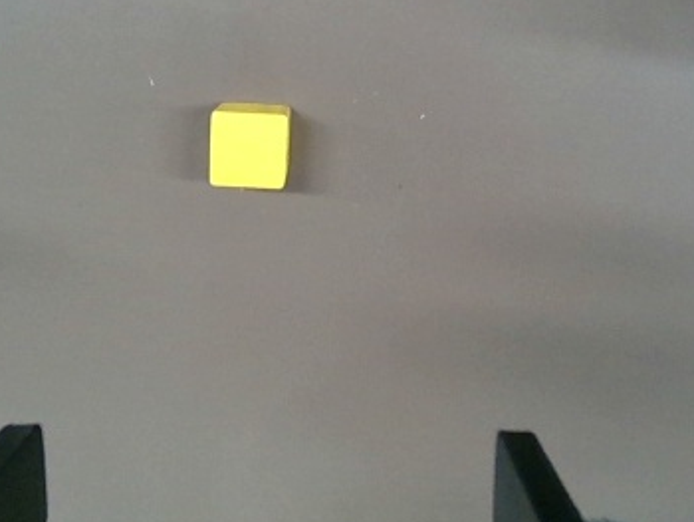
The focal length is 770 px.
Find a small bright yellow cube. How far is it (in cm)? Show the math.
Pixel: (246, 131)
Edges: (247, 186), (251, 103)
Size in the image = √((251 − 247)² + (186 − 103)²) = 83 px
Actual size ≈ 5.6 cm
Distance from the camera = focal length × actual size ÷ size in the image = 770 × 5.6 ÷ 83 = 52.0 cm
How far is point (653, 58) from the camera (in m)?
0.530
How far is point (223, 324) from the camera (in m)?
0.578
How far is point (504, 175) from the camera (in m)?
0.550
